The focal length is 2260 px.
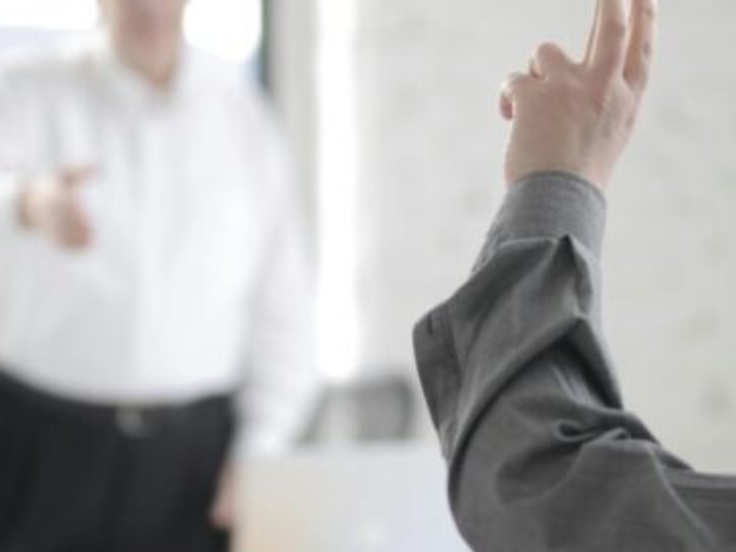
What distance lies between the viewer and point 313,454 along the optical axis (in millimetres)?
3468

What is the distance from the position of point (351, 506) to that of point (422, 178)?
5.65 ft

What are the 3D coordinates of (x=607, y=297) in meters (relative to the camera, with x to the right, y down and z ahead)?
(0.56, 0.05, 5.26)

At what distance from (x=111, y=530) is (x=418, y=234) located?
49.0 inches

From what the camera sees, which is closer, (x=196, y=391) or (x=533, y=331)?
(x=533, y=331)

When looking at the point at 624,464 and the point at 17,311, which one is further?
the point at 17,311

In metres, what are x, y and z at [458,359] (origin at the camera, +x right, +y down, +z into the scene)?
(0.06, 0.05, 1.46)

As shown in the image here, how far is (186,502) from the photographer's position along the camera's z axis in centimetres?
425

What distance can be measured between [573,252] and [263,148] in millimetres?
3008

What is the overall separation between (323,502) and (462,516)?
6.90ft

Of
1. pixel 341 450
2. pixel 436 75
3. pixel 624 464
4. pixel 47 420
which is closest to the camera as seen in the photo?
pixel 624 464

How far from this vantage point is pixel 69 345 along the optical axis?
4.26 m

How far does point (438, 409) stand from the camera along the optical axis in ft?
4.84

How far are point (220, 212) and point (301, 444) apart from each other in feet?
2.82

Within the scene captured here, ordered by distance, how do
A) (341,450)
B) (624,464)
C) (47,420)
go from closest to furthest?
(624,464)
(341,450)
(47,420)

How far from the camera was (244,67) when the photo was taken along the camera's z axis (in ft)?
17.9

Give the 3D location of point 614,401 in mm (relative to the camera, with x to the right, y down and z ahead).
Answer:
(156, 80, 1435)

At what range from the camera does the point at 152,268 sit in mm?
4292

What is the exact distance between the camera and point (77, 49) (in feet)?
14.6

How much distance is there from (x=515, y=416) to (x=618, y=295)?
3.93m

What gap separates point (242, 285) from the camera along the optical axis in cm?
437

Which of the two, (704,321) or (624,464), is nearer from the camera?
(624,464)

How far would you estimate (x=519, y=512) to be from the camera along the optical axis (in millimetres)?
1380
